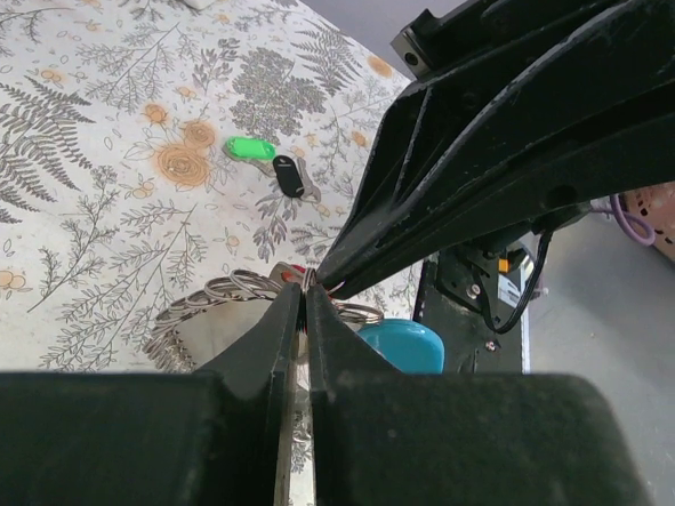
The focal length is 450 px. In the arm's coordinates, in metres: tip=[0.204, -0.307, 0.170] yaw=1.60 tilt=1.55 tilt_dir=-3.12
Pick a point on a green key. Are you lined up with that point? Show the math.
Green key: pixel (242, 146)
Spot straight below the gripper: (182, 417)
Error right in the image: about 0.009 m
Error up in the image: about 0.230 m
Image right, in the arm's axes = (cos(yaw), sin(yaw)) = (cos(1.60), sin(1.60)) = (-0.029, 1.000)
Image up, in the arm's axes = (-sin(yaw), cos(yaw)) = (-1.000, -0.029)
Move = error right * image right + error up * image up = 0.009 * (-0.029, 1.000) + 0.230 * (-1.000, -0.029) = (-0.230, 0.002) m
Target = tip + move = (0.204, -0.307) + (-0.230, 0.002) = (-0.026, -0.305) m
Length of the move = sqrt((-0.230)^2 + 0.002^2) = 0.230 m
Lined up (within 0.02 m)? 0.230 >= 0.02, so no
